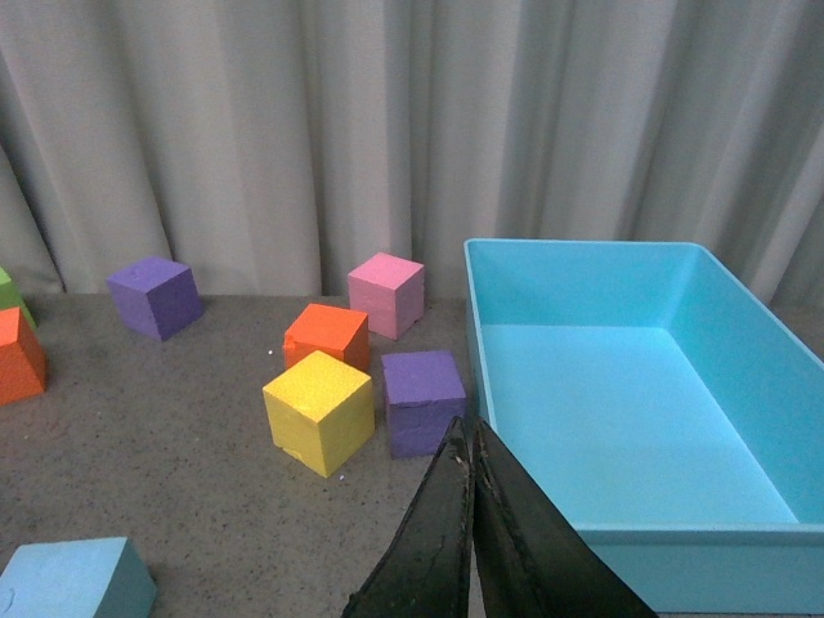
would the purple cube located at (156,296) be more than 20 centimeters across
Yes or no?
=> no
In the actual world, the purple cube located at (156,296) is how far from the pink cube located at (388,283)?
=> 23.7 centimeters
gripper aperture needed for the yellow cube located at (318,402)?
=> 8.5 centimeters
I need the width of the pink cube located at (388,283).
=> 8.2 centimeters
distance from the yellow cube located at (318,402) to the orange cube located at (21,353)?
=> 28.6 centimeters
